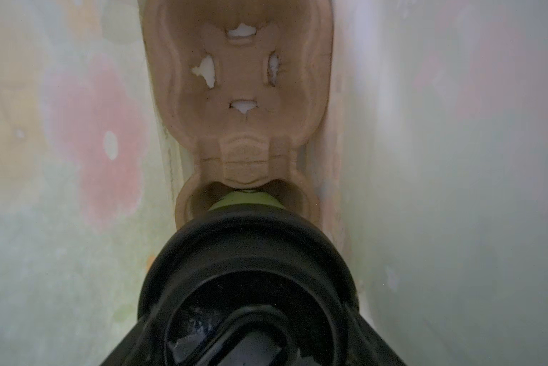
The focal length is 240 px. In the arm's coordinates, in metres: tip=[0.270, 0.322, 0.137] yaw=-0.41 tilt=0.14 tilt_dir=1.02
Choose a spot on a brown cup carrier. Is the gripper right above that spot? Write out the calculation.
Brown cup carrier: at (238, 29)
Spot straight below the gripper: (247, 320)
Gap right in the image ~ -0.003 m
Gap up in the image ~ 0.118 m
Image right, in the arm's axes = (cos(yaw), sin(yaw)) = (cos(-0.41), sin(-0.41)) = (0.917, -0.399)
Image up, in the arm's axes = (-sin(yaw), cos(yaw)) = (0.399, 0.917)
Move = gap right * image right + gap up * image up = -0.003 * (0.917, -0.399) + 0.118 * (0.399, 0.917) = (0.044, 0.109) m
Target = tip + move = (0.270, 0.322) + (0.044, 0.109) = (0.314, 0.431) m
Distance to move = sqrt(0.044**2 + 0.109**2) = 0.118 m
Lined up (within 0.02 m)? 0.118 >= 0.02, so no
